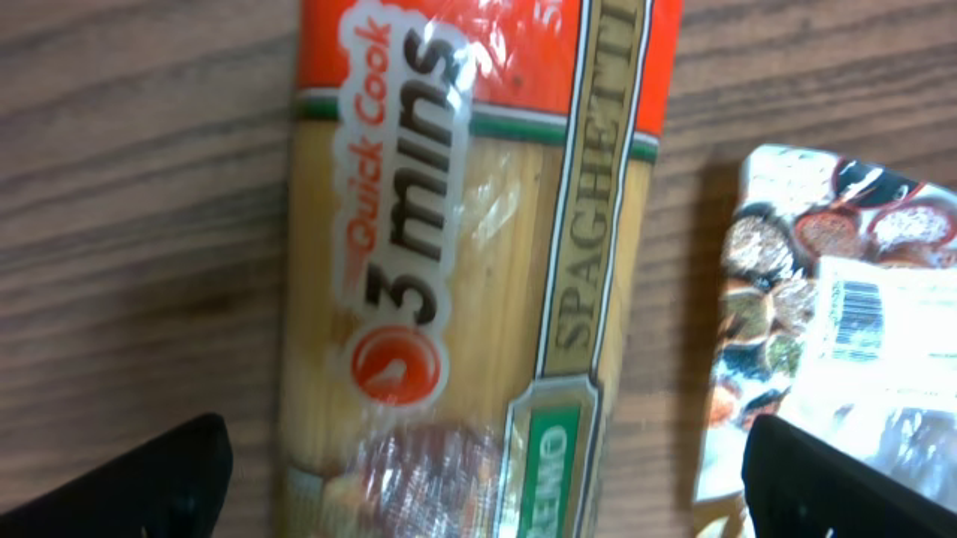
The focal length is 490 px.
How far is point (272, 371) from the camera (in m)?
0.130
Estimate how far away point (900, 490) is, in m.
0.065
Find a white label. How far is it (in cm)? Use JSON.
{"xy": [882, 338], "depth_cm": 13.1}
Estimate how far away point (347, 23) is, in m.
0.085
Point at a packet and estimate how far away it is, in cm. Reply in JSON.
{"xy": [480, 105], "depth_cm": 8.8}
